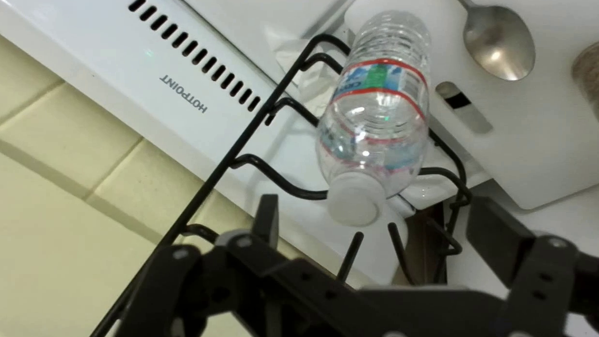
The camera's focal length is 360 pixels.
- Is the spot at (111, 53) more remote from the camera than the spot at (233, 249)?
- Yes
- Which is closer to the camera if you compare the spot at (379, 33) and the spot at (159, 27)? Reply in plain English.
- The spot at (379, 33) is in front.
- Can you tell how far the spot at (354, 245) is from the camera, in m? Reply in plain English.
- Looks like 0.26 meters.
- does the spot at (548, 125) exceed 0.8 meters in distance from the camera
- No
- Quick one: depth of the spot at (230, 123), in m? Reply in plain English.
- It's 0.34 meters away.
